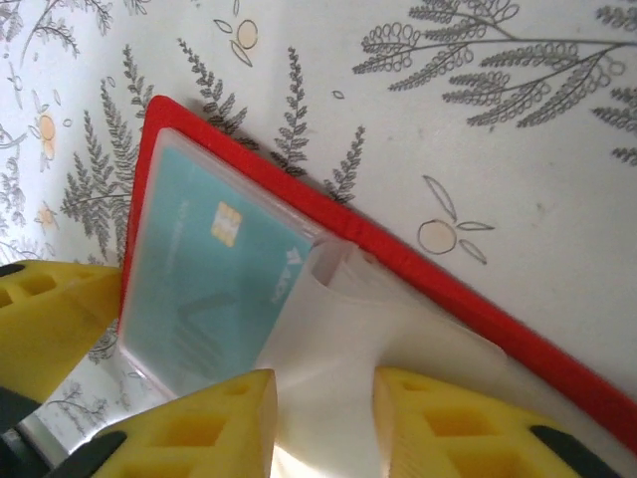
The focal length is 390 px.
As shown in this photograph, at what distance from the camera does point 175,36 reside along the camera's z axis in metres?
0.119

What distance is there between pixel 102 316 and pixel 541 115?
0.163 meters

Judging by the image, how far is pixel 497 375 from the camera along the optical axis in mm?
79

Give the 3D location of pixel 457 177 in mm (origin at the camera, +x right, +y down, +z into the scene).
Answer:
(29, -13, 82)

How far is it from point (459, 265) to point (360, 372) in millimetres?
35

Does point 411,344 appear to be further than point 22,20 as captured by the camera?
No

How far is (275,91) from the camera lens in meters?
0.103

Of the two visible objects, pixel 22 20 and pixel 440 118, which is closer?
pixel 440 118

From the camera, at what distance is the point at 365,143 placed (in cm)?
9.2

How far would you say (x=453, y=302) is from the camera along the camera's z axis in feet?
0.280

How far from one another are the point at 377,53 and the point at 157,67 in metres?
0.079

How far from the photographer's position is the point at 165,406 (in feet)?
0.236

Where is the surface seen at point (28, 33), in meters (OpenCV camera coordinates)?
(-0.128, -0.089, 0.168)

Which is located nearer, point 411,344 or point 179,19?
point 411,344

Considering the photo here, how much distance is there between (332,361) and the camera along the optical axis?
0.098m

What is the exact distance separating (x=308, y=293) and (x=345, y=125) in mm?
42

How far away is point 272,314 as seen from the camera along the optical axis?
105 mm
